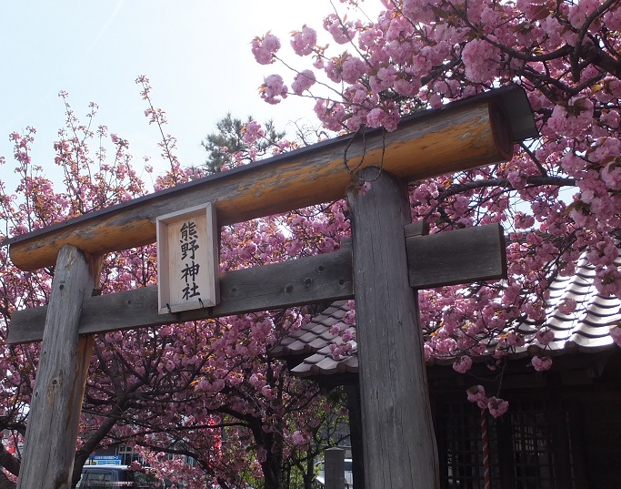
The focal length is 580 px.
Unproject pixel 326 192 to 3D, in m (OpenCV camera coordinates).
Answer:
(0.10, -0.31, 3.51)

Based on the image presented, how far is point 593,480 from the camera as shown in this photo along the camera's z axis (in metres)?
5.40

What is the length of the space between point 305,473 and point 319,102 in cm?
930

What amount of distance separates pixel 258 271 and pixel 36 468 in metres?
2.10

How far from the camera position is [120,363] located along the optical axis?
7.79 m

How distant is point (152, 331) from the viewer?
295 inches

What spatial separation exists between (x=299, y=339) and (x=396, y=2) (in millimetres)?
4237

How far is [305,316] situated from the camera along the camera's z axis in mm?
8516

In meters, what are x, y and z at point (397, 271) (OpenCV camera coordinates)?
(0.46, 0.14, 3.04)

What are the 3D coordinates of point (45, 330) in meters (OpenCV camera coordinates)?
(-1.99, 0.64, 4.37)

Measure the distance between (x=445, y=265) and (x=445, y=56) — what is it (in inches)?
46.3

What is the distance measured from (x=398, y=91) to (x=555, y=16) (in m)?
0.86

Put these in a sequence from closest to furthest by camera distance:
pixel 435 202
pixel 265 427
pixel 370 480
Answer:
1. pixel 370 480
2. pixel 435 202
3. pixel 265 427

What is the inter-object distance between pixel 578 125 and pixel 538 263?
1.87m

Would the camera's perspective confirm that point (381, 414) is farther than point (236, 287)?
No

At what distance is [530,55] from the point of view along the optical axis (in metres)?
3.26

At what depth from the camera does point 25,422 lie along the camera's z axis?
7570mm

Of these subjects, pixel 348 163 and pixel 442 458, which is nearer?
pixel 348 163

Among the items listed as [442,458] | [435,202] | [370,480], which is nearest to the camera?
[370,480]

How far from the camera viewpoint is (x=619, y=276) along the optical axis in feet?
11.7

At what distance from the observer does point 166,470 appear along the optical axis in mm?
13000

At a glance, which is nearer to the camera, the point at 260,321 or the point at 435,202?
the point at 435,202

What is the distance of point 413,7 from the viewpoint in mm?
2975
